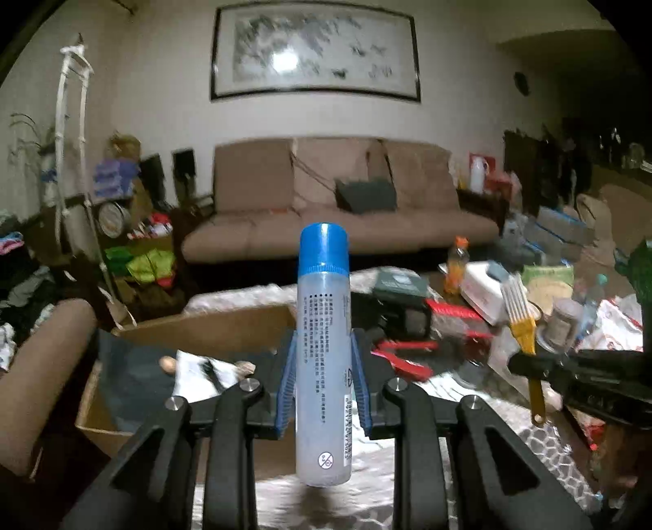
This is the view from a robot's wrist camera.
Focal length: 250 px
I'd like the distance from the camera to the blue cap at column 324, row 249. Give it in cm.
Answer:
about 11.2 centimeters
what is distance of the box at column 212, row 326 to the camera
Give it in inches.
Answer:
about 13.3 inches
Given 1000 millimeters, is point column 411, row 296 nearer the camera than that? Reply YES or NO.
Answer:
YES
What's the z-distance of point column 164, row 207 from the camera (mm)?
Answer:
about 1420 millimeters
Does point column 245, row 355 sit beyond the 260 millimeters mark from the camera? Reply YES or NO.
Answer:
YES
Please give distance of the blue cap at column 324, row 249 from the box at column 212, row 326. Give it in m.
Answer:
about 0.294 meters
